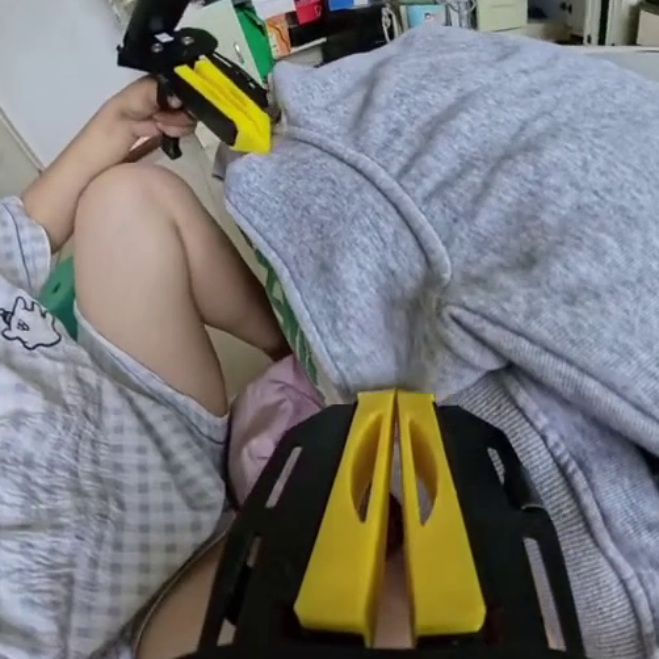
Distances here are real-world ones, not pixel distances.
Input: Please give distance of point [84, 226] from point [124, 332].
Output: 13.1 cm
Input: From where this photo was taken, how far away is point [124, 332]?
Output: 40.4 cm
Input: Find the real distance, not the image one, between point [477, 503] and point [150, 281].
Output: 42.1 cm
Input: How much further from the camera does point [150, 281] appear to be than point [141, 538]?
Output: 14.5 cm
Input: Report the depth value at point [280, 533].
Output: 6.9 cm
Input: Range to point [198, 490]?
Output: 34.4 cm
